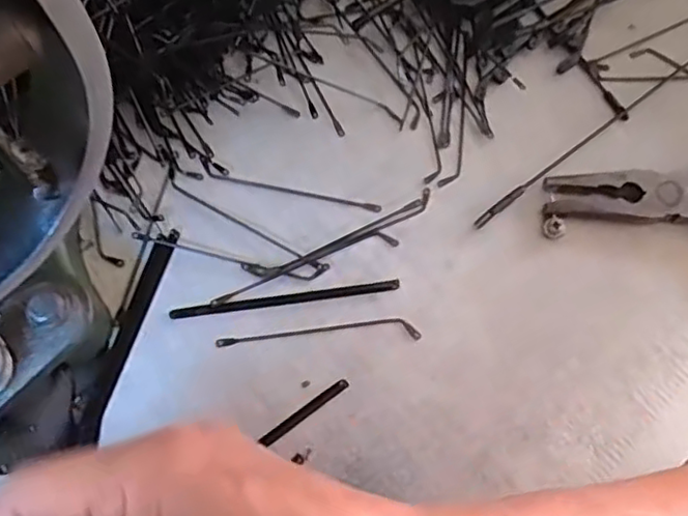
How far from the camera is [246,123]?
317 mm

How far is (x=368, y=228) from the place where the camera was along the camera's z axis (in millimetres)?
304

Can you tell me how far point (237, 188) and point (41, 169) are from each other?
12.8cm

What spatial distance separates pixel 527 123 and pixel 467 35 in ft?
0.182

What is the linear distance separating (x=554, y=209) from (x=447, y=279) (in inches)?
2.36

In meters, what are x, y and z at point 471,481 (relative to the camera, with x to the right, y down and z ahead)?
(0.052, 0.091, 0.270)

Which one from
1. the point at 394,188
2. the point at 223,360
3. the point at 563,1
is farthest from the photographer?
the point at 563,1

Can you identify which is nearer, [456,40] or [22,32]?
[22,32]

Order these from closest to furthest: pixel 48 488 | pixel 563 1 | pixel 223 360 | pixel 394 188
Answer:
1. pixel 48 488
2. pixel 223 360
3. pixel 394 188
4. pixel 563 1

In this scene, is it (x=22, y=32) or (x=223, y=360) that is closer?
(x=22, y=32)

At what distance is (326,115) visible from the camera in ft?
1.049

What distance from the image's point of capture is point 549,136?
0.322 m

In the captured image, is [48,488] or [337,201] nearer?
[48,488]

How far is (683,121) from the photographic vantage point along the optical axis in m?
0.328

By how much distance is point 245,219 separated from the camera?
301 mm

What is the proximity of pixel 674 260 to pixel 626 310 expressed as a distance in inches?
1.32

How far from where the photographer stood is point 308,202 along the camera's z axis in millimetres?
306

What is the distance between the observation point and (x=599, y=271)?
29.7cm

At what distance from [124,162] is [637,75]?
0.835 feet

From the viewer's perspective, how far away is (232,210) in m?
0.302

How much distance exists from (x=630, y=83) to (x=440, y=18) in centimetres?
10.0

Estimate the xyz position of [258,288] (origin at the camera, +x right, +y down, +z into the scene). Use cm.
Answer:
(-3.7, 1.3, 29.0)

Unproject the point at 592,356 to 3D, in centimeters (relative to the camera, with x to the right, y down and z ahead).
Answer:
(10.8, 4.3, 28.9)
